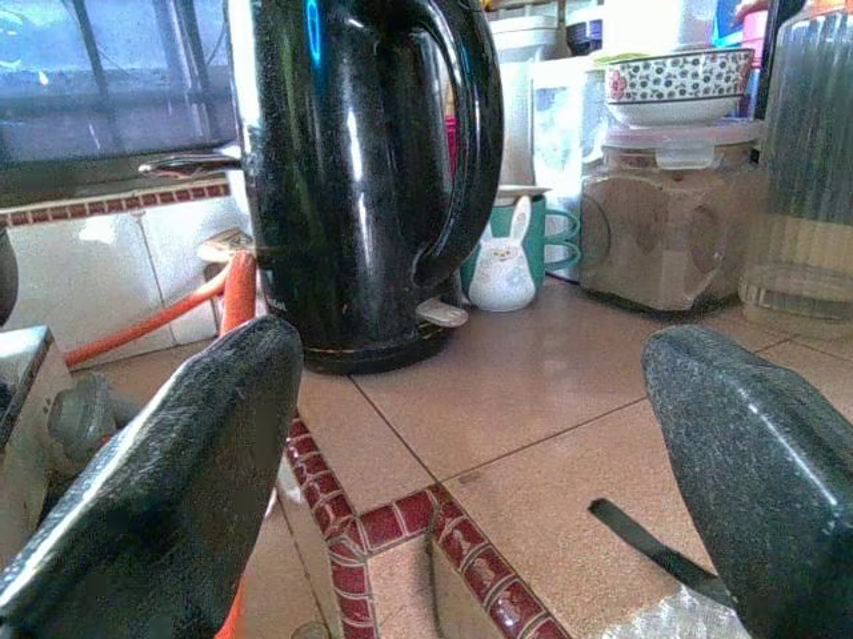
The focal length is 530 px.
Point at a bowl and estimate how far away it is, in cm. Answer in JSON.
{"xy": [691, 87], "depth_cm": 37.9}
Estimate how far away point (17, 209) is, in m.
0.596
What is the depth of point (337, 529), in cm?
25.2
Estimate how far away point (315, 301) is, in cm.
37.0
